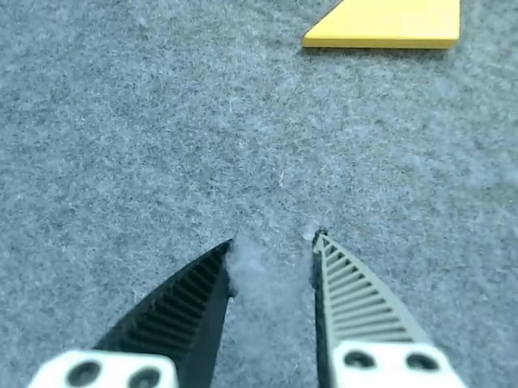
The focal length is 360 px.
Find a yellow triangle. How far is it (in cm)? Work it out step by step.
Position in the image: (389, 20)
Edge pixels: (315, 24), (460, 24)
Span in pixels = 460 - 315 = 145 px
Real span ≈ 6.3 cm
Depth = focal length · real span / span in pixels = 360 · 6.3 / 145 = 15.6 cm
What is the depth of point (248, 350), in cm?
16.3
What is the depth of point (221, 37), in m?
0.181
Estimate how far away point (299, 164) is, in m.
0.170
